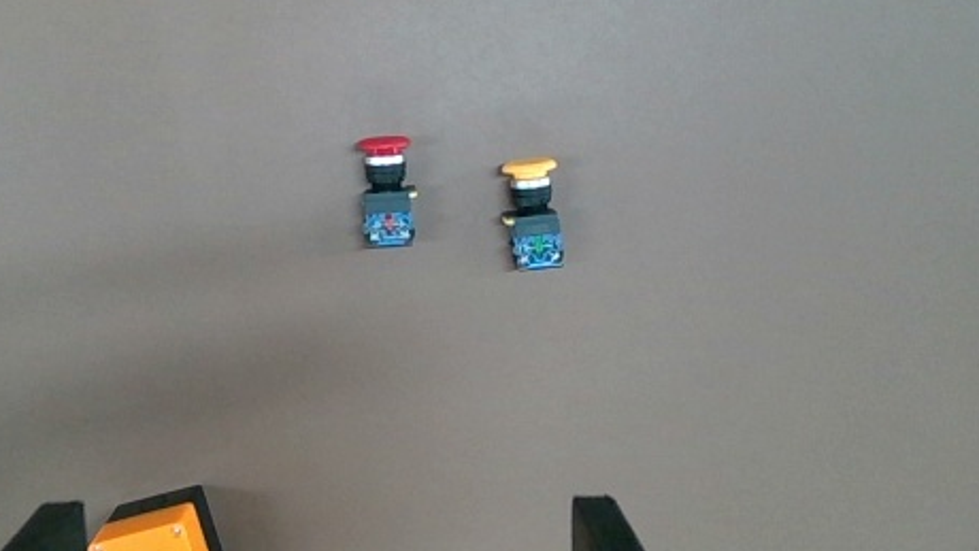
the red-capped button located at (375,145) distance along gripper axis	43 cm
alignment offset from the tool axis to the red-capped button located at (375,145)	1 cm to the right; 6 cm up
